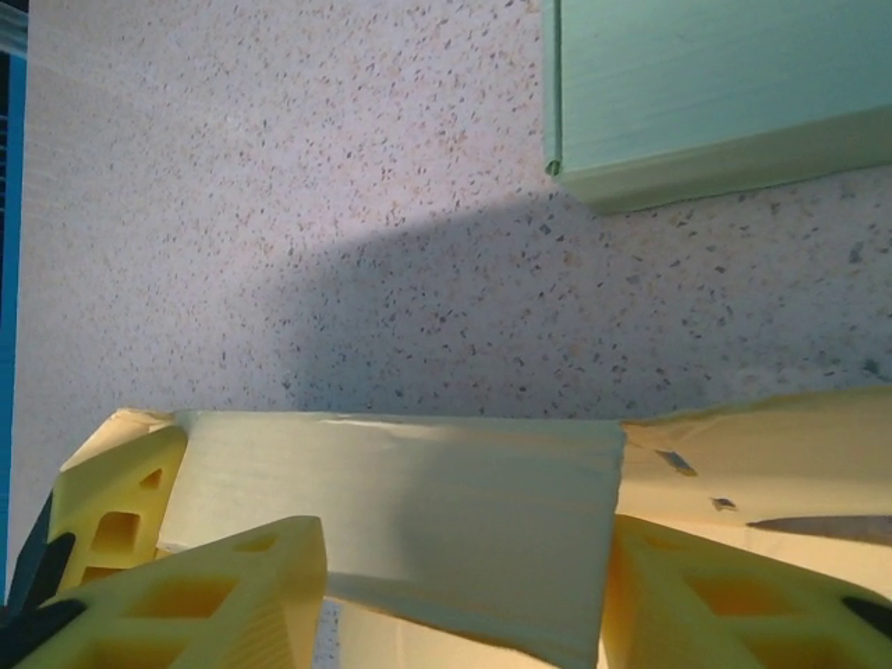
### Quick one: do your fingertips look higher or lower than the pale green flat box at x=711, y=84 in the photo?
Lower

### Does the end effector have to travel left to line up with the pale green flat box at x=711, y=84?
No

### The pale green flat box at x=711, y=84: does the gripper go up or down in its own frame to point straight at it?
Up

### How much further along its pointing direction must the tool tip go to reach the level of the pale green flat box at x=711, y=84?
3.4 inches

